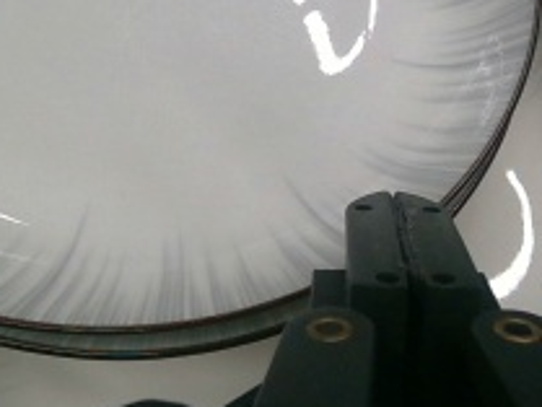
sensor-to-point (519, 55) distance (metres) ... 0.148
sensor-to-point (387, 403) distance (metres) ... 0.077
sensor-to-point (302, 187) distance (metres) ... 0.159
sensor-to-point (110, 289) distance (metres) ... 0.134
sensor-to-point (265, 120) distance (metres) ... 0.171
sensor-to-point (374, 84) distance (metres) ... 0.171
